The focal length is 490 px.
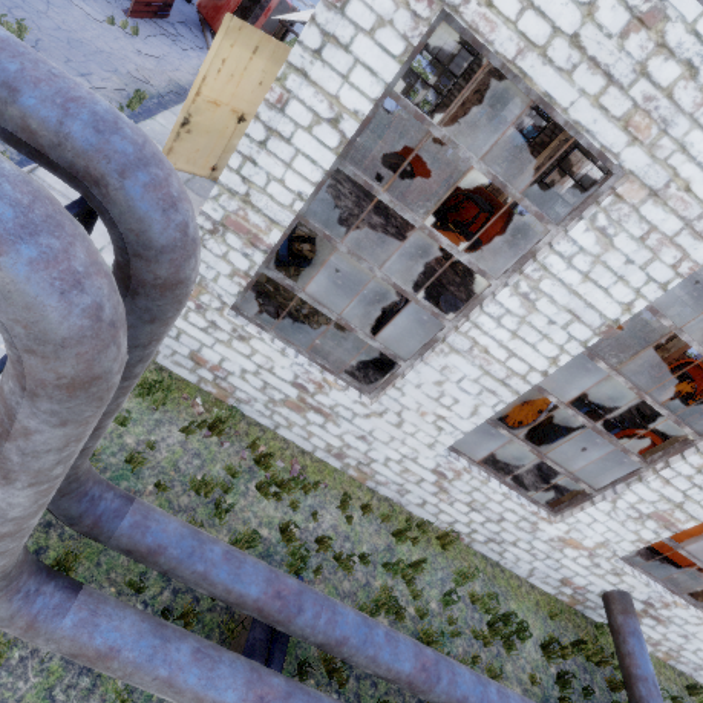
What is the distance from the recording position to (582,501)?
9.48 m

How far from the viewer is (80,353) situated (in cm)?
249

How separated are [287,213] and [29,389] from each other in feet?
14.9

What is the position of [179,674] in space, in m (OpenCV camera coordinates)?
(-1.71, 3.18, 5.18)

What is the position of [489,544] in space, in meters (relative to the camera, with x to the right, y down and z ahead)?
(2.85, 3.94, 10.52)

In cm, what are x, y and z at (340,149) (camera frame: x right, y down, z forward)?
(-13, -253, 590)

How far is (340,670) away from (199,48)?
2043 cm

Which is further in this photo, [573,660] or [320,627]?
[573,660]

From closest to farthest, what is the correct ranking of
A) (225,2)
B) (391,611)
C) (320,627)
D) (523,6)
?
(523,6), (320,627), (391,611), (225,2)

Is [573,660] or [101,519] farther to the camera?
[573,660]

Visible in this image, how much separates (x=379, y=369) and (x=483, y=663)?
5963 millimetres

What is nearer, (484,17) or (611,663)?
(484,17)

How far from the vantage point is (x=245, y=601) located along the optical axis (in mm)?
6078

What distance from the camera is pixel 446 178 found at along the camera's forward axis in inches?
724

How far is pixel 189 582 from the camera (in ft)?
19.5

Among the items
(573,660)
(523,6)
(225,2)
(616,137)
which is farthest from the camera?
(225,2)

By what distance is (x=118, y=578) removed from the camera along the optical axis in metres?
6.47

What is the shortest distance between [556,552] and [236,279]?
8.37 metres

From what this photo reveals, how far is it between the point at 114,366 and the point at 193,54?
63.1ft

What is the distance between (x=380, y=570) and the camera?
8.95 meters

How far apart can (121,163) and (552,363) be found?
6483 mm

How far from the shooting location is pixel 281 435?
9378 mm

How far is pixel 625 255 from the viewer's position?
6.21 metres
